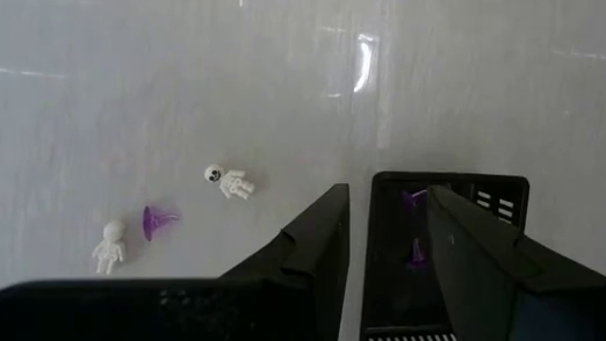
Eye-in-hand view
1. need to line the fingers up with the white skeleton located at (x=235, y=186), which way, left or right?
left
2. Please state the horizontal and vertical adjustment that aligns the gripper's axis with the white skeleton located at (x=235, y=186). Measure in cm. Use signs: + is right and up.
-9.6, -6.8
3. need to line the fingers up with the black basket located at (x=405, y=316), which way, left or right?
right
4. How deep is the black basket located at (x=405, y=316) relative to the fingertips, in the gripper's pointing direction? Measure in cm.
14.1
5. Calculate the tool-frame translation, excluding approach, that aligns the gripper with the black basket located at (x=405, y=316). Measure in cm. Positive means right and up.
3.0, -18.9
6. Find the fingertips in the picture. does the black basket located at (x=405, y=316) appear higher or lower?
lower
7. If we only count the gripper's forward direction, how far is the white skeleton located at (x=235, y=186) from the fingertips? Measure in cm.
13.8
